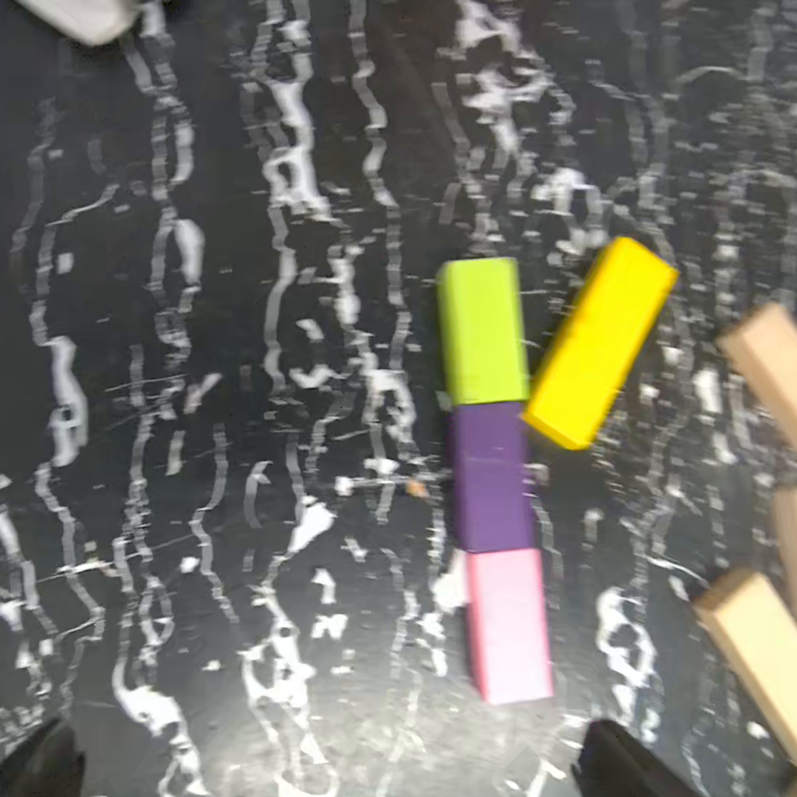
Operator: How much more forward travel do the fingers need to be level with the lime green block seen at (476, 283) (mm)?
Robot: roughly 177 millimeters
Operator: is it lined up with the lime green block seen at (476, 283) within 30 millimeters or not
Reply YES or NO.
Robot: NO
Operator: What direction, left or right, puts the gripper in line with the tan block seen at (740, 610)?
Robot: right
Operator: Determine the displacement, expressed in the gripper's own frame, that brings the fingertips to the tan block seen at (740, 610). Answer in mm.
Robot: 182 millimeters to the right, 76 millimeters down, 119 millimeters forward
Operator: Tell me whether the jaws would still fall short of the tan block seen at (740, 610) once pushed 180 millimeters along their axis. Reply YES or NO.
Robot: NO
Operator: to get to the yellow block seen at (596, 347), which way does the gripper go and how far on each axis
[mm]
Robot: 116 millimeters to the right, 23 millimeters up, 168 millimeters forward
